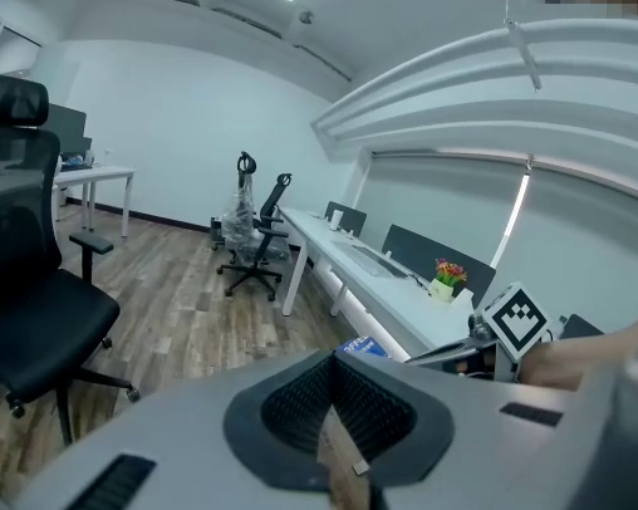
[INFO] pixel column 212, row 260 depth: 1.99 m
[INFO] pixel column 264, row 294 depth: 1.75 m
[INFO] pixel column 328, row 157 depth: 2.86 m
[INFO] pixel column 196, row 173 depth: 2.26 m
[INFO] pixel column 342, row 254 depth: 1.02 m
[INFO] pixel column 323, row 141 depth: 2.74 m
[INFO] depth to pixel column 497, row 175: 0.94 m
